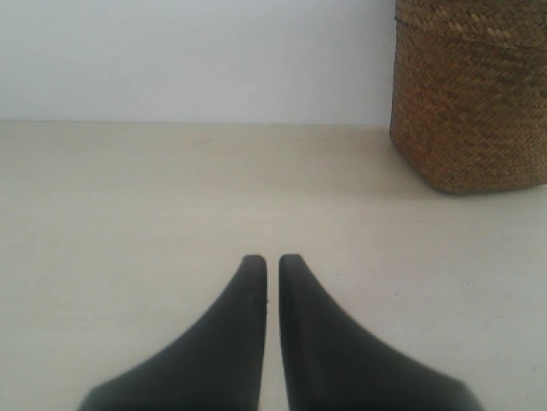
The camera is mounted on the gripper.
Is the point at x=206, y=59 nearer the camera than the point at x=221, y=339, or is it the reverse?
The point at x=221, y=339
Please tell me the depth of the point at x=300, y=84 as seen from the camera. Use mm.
641 mm
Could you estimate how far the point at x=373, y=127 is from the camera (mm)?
669 mm
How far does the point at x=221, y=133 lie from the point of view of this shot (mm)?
643 mm
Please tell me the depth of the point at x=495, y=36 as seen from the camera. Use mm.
396 mm
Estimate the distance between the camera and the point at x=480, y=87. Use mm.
431 mm
